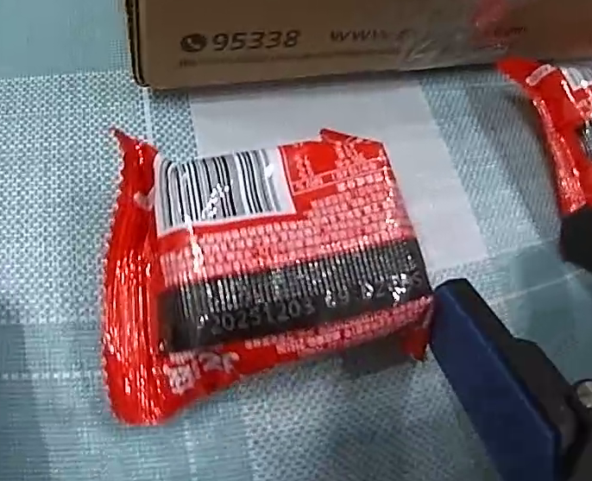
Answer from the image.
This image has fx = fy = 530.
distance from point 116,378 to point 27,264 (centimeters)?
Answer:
5 centimeters.
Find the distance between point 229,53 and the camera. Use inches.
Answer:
7 inches.
